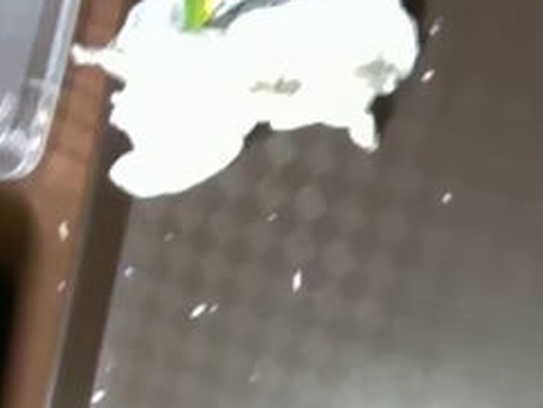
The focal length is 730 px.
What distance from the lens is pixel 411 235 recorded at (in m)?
0.27

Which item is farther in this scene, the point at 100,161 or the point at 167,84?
the point at 100,161

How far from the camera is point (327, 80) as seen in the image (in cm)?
27.5

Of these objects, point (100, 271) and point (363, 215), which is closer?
point (363, 215)

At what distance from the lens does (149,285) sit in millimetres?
326

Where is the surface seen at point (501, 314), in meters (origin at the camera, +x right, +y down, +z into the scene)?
(0.082, 0.039, 0.251)

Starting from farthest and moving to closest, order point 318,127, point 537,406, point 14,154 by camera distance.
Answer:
point 14,154 > point 318,127 > point 537,406

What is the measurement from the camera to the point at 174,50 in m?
0.29

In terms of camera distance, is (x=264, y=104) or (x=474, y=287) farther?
(x=264, y=104)

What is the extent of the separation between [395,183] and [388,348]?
62 millimetres

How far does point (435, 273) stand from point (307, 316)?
5.6 cm

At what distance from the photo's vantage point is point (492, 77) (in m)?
0.26

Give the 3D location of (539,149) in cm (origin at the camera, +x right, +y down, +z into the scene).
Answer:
(9.4, -1.9, 24.7)

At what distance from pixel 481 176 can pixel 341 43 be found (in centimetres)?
7.0

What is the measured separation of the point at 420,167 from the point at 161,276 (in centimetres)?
12.3

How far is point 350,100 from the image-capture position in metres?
0.28

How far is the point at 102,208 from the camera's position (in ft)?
1.11

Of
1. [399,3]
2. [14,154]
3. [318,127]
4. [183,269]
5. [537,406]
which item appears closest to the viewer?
[537,406]

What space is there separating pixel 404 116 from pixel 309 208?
5.2cm

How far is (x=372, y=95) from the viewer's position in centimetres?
27.3

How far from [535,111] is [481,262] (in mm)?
57

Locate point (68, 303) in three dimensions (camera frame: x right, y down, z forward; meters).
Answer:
(-0.090, 0.046, 0.347)

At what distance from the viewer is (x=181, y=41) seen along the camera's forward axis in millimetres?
291
